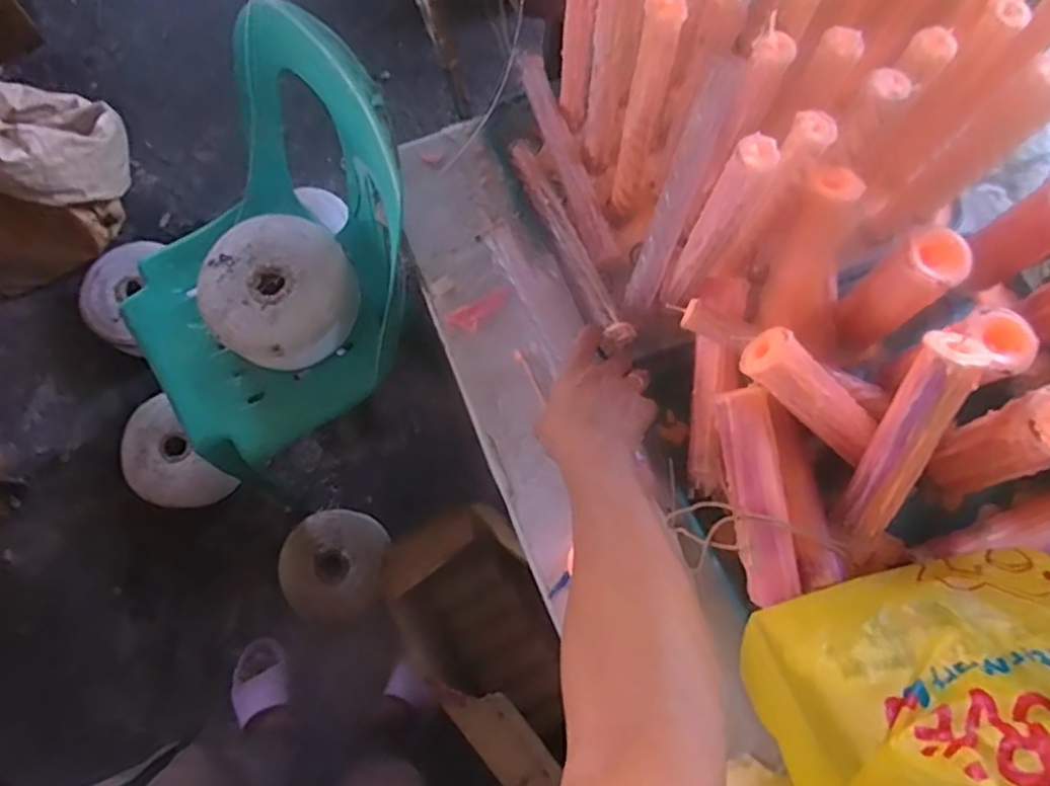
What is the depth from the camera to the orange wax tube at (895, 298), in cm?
64.5
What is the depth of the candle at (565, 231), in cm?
71.8
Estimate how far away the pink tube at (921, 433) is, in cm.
58.7
